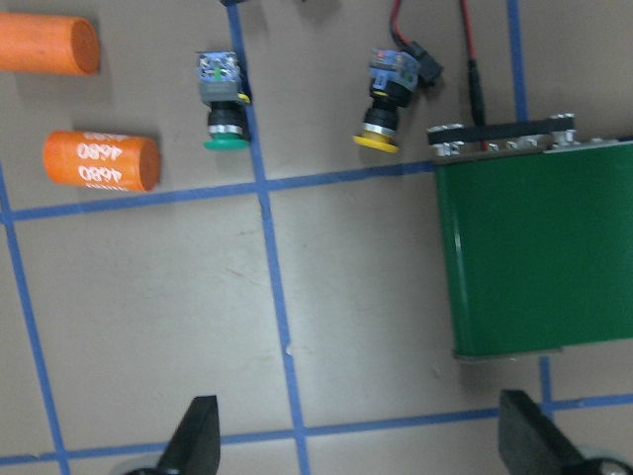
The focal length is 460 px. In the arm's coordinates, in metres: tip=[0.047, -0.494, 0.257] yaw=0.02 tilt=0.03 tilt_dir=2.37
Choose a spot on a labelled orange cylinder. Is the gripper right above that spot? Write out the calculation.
Labelled orange cylinder: at (80, 158)
Spot straight below the gripper: (341, 274)
Gap right in the picture ≈ -0.211 m
Gap up in the picture ≈ 0.108 m
Picture right, in the arm's axes = (cos(yaw), sin(yaw)) = (cos(0.02), sin(0.02)) = (1.000, 0.020)
Picture up, in the arm's axes = (-sin(yaw), cos(yaw)) = (-0.020, 1.000)
Move = gap right × picture right + gap up × picture up = -0.211 × (1.000, 0.020) + 0.108 × (-0.020, 1.000) = (-0.213, 0.104) m
Goal = tip + move = (0.047, -0.494) + (-0.213, 0.104) = (-0.166, -0.390) m
Distance to move = √((-0.213)² + 0.104²) = 0.237 m
Lined up (within 0.02 m)? 0.237 ≥ 0.02, so no
